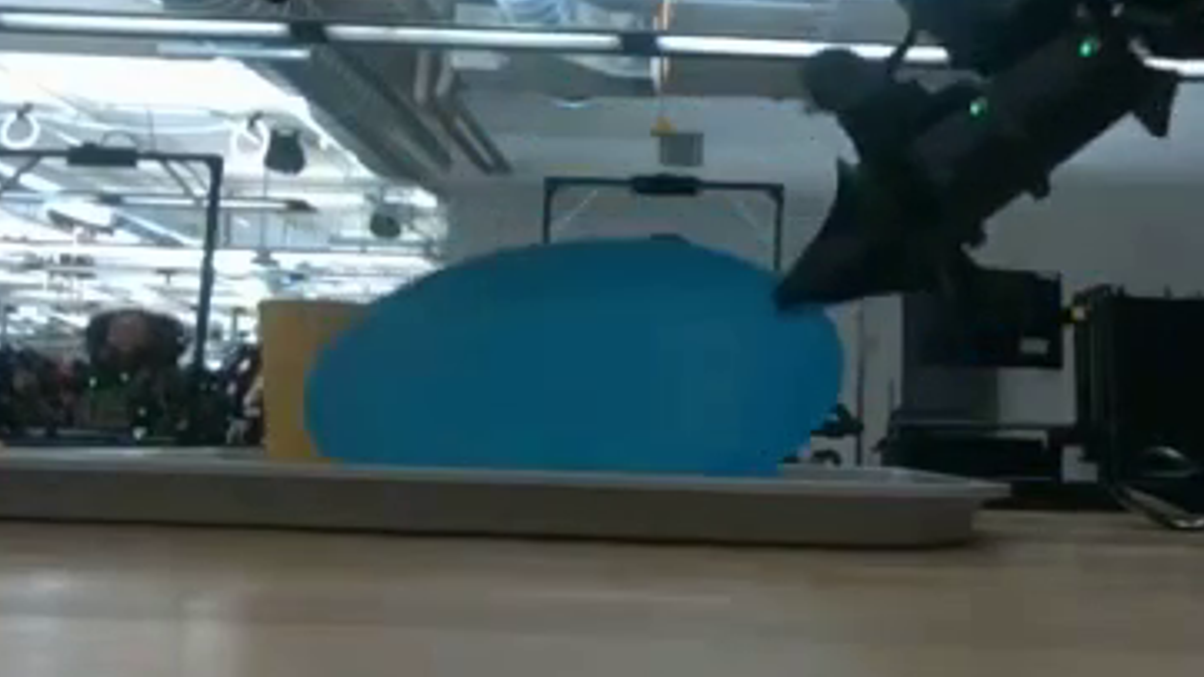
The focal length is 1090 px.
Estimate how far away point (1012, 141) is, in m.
0.526
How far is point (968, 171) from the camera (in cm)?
53.4
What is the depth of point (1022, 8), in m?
0.553
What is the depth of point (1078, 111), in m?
0.532
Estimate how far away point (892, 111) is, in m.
0.490
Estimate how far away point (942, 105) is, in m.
0.562
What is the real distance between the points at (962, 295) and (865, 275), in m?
0.081
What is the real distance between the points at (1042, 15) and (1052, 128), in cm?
6.7
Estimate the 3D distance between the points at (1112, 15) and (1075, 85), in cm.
8.2
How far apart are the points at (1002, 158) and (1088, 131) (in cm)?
4.8
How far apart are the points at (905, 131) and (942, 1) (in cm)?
11.3
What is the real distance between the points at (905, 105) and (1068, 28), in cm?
8.8
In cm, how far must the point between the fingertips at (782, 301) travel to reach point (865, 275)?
4.6
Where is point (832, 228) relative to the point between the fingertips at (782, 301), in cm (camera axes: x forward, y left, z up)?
-0.9, -2.6, 3.8
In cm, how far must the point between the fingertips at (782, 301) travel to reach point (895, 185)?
8.9
